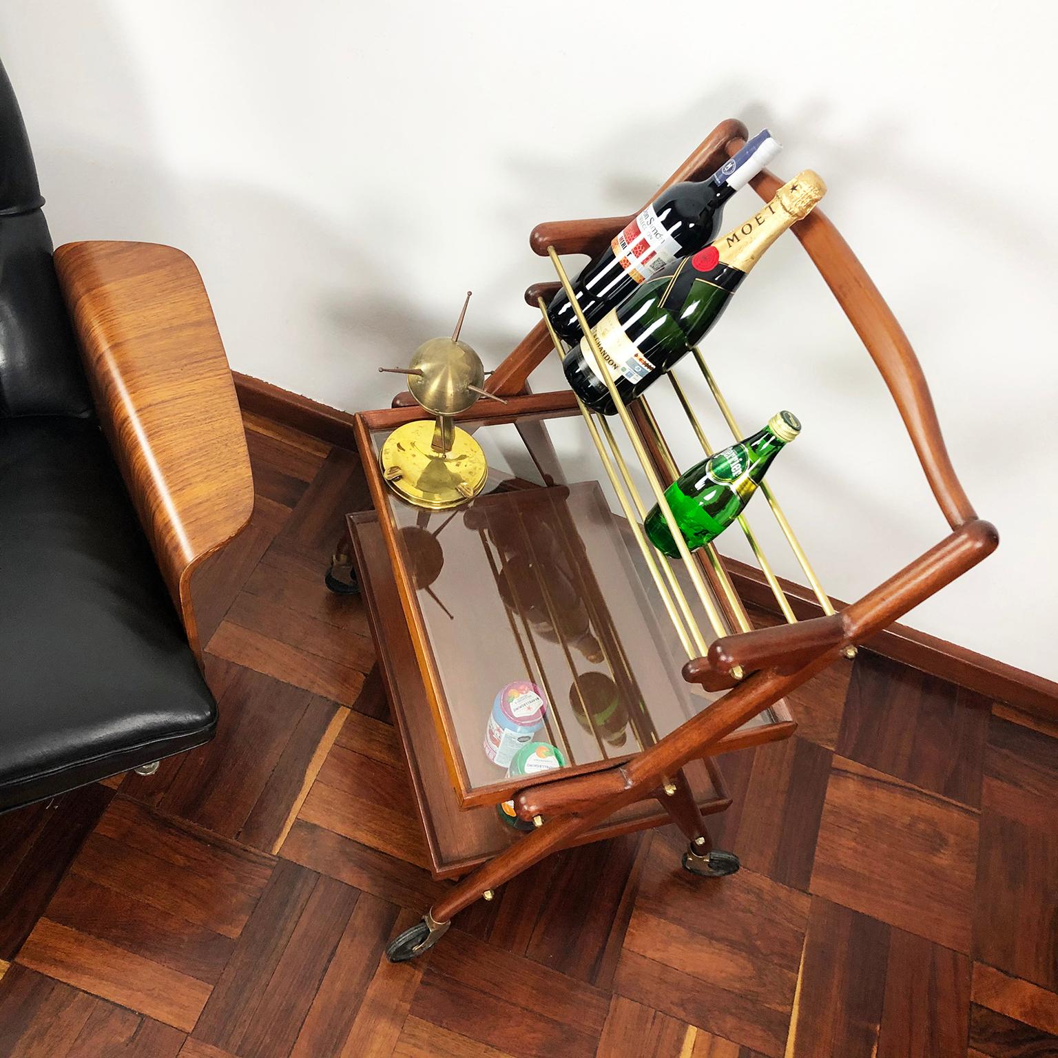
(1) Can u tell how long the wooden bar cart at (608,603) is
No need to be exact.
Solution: 0.8 m
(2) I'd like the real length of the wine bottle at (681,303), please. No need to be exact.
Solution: 0.3 m
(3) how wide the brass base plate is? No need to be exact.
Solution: 0.1 m
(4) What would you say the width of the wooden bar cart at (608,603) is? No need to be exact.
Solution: 0.5 m
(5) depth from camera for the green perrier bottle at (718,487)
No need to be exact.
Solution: 1.3 m
